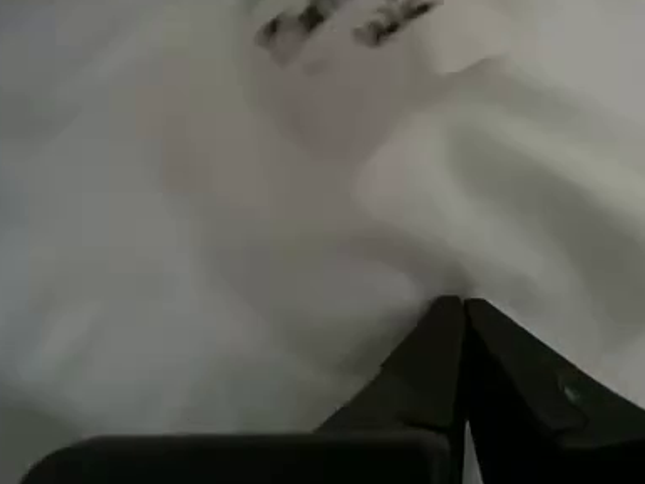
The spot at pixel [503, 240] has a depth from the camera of 4.5 inches.
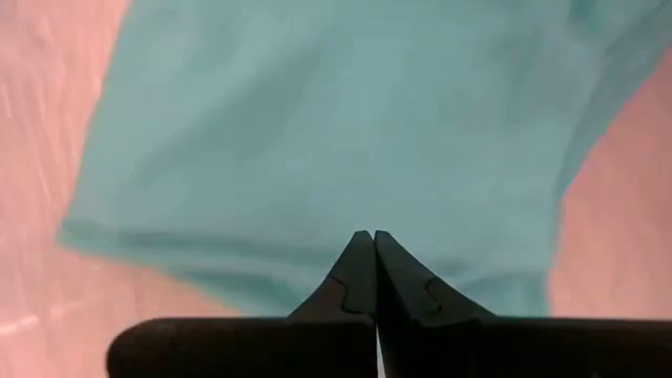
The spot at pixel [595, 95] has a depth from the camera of 8.3 inches.
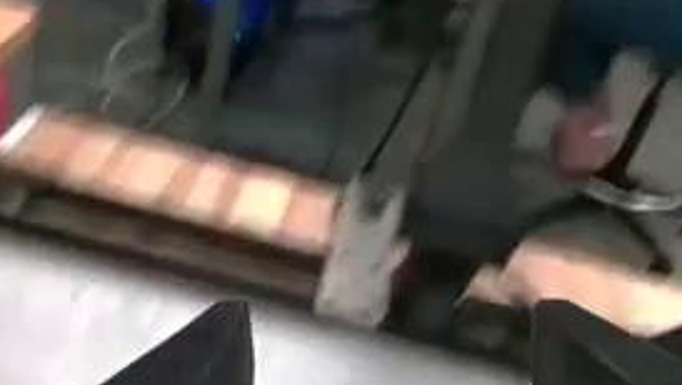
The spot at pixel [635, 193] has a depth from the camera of 93.1 inches.
